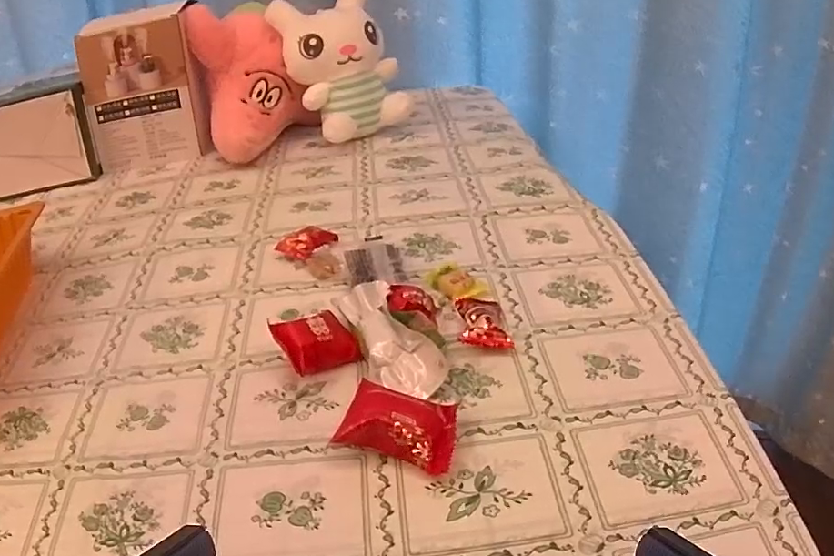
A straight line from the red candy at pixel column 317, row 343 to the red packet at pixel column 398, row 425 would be 9.7 cm long.
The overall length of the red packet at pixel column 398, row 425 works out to 6.2 cm.
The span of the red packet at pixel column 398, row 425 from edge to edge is 3.5 cm.
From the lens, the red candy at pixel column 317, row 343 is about 43.5 cm away.
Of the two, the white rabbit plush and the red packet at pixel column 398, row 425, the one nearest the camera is the red packet.
